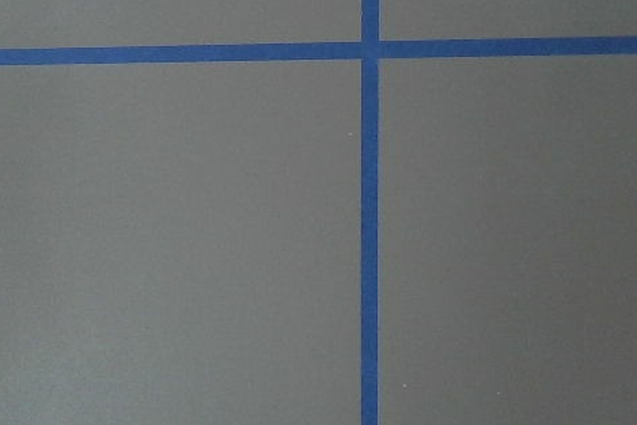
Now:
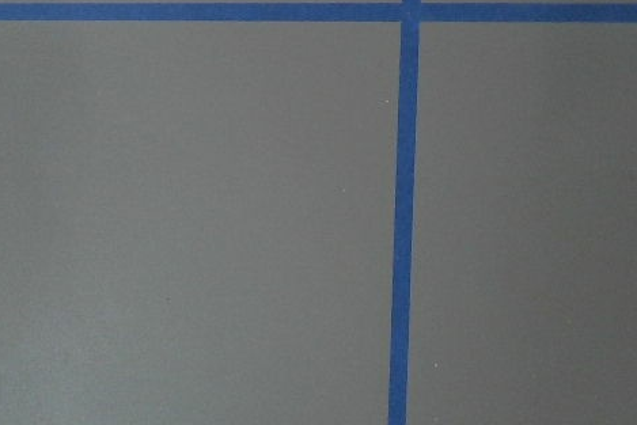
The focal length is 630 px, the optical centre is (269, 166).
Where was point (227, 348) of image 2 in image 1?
[206, 372]
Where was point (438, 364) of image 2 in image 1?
[407, 383]
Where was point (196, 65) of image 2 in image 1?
[170, 104]
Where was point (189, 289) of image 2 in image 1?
[169, 317]
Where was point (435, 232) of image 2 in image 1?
[400, 256]
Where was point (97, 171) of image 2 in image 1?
[79, 206]
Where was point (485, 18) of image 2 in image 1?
[440, 54]
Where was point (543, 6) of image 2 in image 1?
[494, 41]
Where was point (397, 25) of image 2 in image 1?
[357, 61]
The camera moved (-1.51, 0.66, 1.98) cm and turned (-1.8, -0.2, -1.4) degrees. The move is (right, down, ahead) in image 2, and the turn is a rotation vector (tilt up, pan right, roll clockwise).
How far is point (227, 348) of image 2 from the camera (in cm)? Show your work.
Same point in image 1: (206, 372)
Lens distortion: small
Without the rotation = (206, 372) rotated by (1.8, 0.2, 1.4) degrees = (204, 349)
Shift in x = 204 - 227 = -23 px
Pixels from centre = 204 - 269 = -65 px
Depth = (focal length * move right - pixels from centre * move ahead) / shift = (630 * (-1.51) - (-65) * 1.98) / (-23) = (-951.3 - (-128.7)) / (-23) = -822.6 / (-23) = 35.8 cm
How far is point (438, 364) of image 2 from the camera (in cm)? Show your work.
Same point in image 1: (407, 383)
Lens distortion: small
Without the rotation = (407, 383) rotated by (1.8, 0.2, 1.4) degrees = (403, 365)
Shift in x = 403 - 438 = -35 px
Pixels from centre = 403 - 269 = 134 px
Depth = (focal length * move right - pixels from centre * move ahead) / shift = (630 * (-1.51) - 134 * 1.98) / (-35) = (-951.3 - 265.32) / (-35) = -1216.62 / (-35) = 34.8 cm
